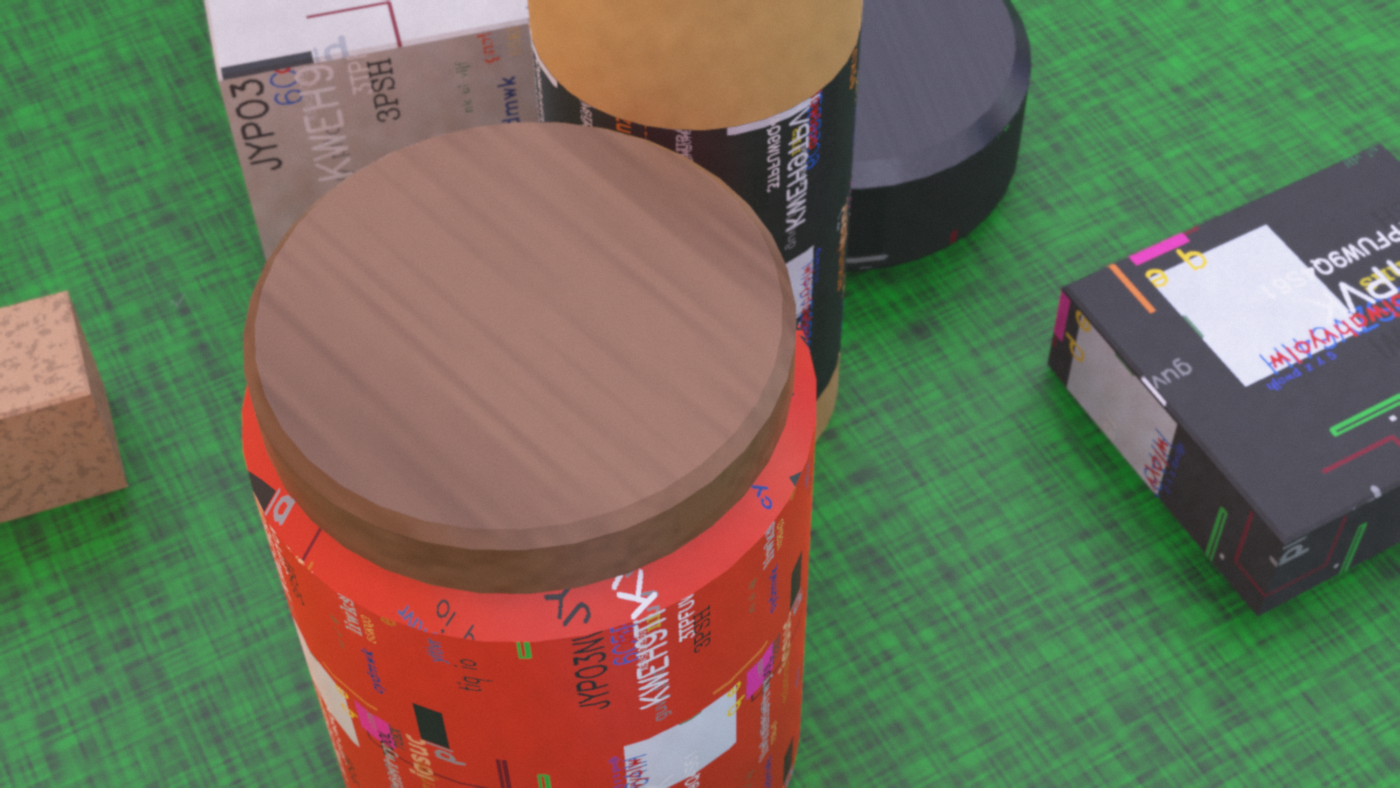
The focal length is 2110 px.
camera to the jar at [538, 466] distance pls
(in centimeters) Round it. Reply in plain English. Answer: 29cm or so.
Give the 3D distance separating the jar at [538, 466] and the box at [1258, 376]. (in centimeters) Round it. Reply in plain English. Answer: roughly 19cm
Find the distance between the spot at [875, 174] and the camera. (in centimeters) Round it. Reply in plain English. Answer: I'd say 45cm.
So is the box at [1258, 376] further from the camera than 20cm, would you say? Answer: Yep.
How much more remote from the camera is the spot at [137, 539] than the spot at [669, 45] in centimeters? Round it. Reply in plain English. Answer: Around 9cm deeper.
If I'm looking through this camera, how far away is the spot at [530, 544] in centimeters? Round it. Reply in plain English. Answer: I'd estimate 28cm.
